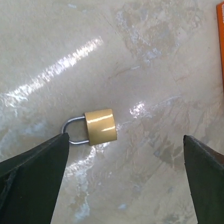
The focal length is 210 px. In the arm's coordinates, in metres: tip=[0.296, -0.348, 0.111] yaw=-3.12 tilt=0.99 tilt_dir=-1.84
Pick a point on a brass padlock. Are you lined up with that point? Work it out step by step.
Brass padlock: pixel (100, 127)
Where the gripper would land if lowered straight down: (94, 134)
Gap right in the image ~ 0.005 m
Gap up in the image ~ 0.007 m
Image right, in the arm's axes = (cos(yaw), sin(yaw)) = (cos(-3.12), sin(-3.12)) = (-1.000, -0.022)
Image up, in the arm's axes = (-sin(yaw), cos(yaw)) = (0.022, -1.000)
Move = gap right * image right + gap up * image up = 0.005 * (-1.000, -0.022) + 0.007 * (0.022, -1.000) = (-0.005, -0.007) m
Goal = tip + move = (0.296, -0.348) + (-0.005, -0.007) = (0.291, -0.355) m
Length of the move = sqrt((-0.005)**2 + (-0.007)**2) = 0.009 m
Lined up (within 0.02 m)? 0.009 < 0.02, so yes
